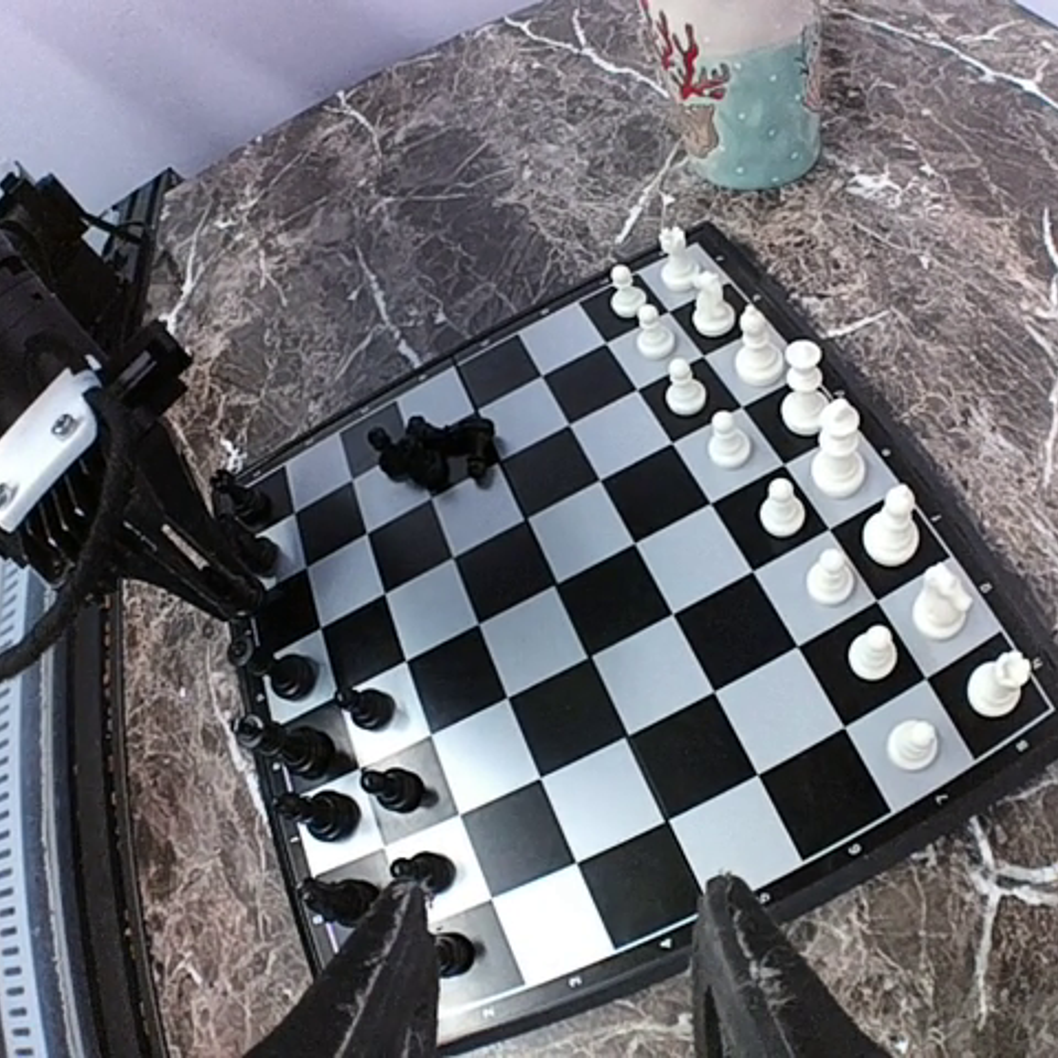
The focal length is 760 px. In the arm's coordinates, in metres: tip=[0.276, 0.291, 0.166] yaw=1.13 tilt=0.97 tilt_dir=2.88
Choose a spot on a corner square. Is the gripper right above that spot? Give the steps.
Corner square: at (642, 887)
Where the gripper would land: (682, 911)
Offset right in the image ≈ -0.013 m
Offset up in the image ≈ 0.008 m
Image right, in the arm's axes = (cos(yaw), sin(yaw)) = (cos(1.13), sin(1.13)) = (0.427, 0.904)
Image up, in the arm's axes = (-sin(yaw), cos(yaw)) = (-0.904, 0.427)
Move = offset right × image right + offset up × image up = -0.013 × (0.427, 0.904) + 0.008 × (-0.904, 0.427) = (-0.013, -0.008) m
New position = tip + move = (0.276, 0.291) + (-0.013, -0.008) = (0.263, 0.283) m
Length of the move = √((-0.013)² + (-0.008)²) = 0.015 m
Lined up (within 0.02 m)? 0.015 < 0.02, so yes
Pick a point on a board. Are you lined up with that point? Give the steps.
Board: at (638, 717)
Where the gripper would land: (682, 911)
Offset right in the image ≈ -0.012 m
Offset up in the image ≈ 0.065 m
Image right, in the arm's axes = (cos(yaw), sin(yaw)) = (cos(1.13), sin(1.13)) = (0.427, 0.904)
Image up, in the arm's axes = (-sin(yaw), cos(yaw)) = (-0.904, 0.427)
Move = offset right × image right + offset up × image up = -0.012 × (0.427, 0.904) + 0.065 × (-0.904, 0.427) = (-0.064, 0.017) m
New position = tip + move = (0.276, 0.291) + (-0.064, 0.017) = (0.212, 0.308) m
Length of the move = √((-0.064)² + 0.017²) = 0.066 m
Lined up (within 0.02 m)? 0.066 ≥ 0.02, so no
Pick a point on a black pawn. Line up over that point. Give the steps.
Black pawn: at (329, 814)
Where the gripper would land: (682, 911)
Offset right in the image ≈ -0.121 m
Offset up in the image ≈ 0.032 m
Image right, in the arm's axes = (cos(yaw), sin(yaw)) = (cos(1.13), sin(1.13)) = (0.427, 0.904)
Image up, in the arm's axes = (-sin(yaw), cos(yaw)) = (-0.904, 0.427)
Move = offset right × image right + offset up × image up = -0.121 × (0.427, 0.904) + 0.032 × (-0.904, 0.427) = (-0.081, -0.096) m
New position = tip + move = (0.276, 0.291) + (-0.081, -0.096) = (0.195, 0.195) m
Length of the move = √((-0.081)² + (-0.096)²) = 0.126 m
Lined up already (within 0.02 m)? 0.126 ≥ 0.02, so no
